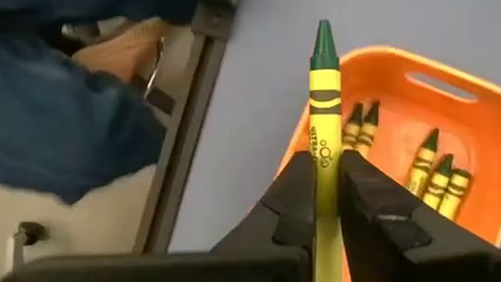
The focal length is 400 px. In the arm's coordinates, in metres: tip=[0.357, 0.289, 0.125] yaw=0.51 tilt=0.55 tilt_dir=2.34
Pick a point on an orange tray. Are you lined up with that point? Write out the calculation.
Orange tray: at (496, 134)
Spot straight below the gripper: (340, 178)
Error right in the image ≈ 0.077 m
Error up in the image ≈ 0.022 m
Image right, in the arm's axes = (cos(yaw), sin(yaw)) = (cos(0.51), sin(0.51)) = (0.873, 0.488)
Image up, in the arm's axes = (-sin(yaw), cos(yaw)) = (-0.488, 0.873)
Move = error right × image right + error up × image up = 0.077 × (0.873, 0.488) + 0.022 × (-0.488, 0.873) = (0.056, 0.057) m
Target = tip + move = (0.357, 0.289) + (0.056, 0.057) = (0.413, 0.346) m
Length of the move = √(0.056² + 0.057²) = 0.080 m
Lined up (within 0.02 m)? 0.080 ≥ 0.02, so no
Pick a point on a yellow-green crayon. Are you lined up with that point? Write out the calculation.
Yellow-green crayon: at (323, 73)
Spot straight below the gripper: (340, 178)
Error right in the image ≈ 0.000 m
Error up in the image ≈ 0.026 m
Image right, in the arm's axes = (cos(yaw), sin(yaw)) = (cos(0.51), sin(0.51)) = (0.873, 0.488)
Image up, in the arm's axes = (-sin(yaw), cos(yaw)) = (-0.488, 0.873)
Move = error right × image right + error up × image up = 0.000 × (0.873, 0.488) + 0.026 × (-0.488, 0.873) = (-0.013, 0.023) m
Target = tip + move = (0.357, 0.289) + (-0.013, 0.023) = (0.344, 0.312) m
Length of the move = √((-0.013)² + 0.023²) = 0.026 m
Lined up (within 0.02 m)? 0.026 ≥ 0.02, so no
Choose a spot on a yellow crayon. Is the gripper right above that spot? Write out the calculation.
Yellow crayon: at (460, 177)
Spot straight below the gripper: (340, 178)
Error right in the image ≈ 0.064 m
Error up in the image ≈ 0.001 m
Image right, in the arm's axes = (cos(yaw), sin(yaw)) = (cos(0.51), sin(0.51)) = (0.873, 0.488)
Image up, in the arm's axes = (-sin(yaw), cos(yaw)) = (-0.488, 0.873)
Move = error right × image right + error up × image up = 0.064 × (0.873, 0.488) + 0.001 × (-0.488, 0.873) = (0.055, 0.032) m
Target = tip + move = (0.357, 0.289) + (0.055, 0.032) = (0.412, 0.321) m
Length of the move = √(0.055² + 0.032²) = 0.064 m
Lined up (within 0.02 m)? 0.064 ≥ 0.02, so no
